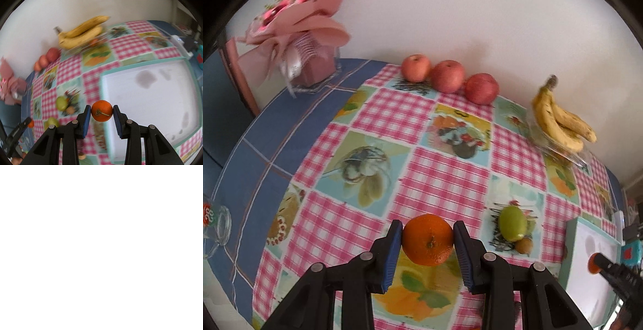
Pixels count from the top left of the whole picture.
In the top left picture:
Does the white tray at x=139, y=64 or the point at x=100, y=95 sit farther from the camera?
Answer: point at x=100, y=95
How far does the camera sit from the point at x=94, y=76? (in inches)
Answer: 9.0
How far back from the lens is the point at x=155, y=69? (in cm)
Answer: 17.7
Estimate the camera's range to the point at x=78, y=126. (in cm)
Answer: 7.1
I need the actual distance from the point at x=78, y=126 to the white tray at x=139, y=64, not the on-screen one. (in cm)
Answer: 18.4
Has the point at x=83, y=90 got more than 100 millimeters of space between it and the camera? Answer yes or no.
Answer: Yes
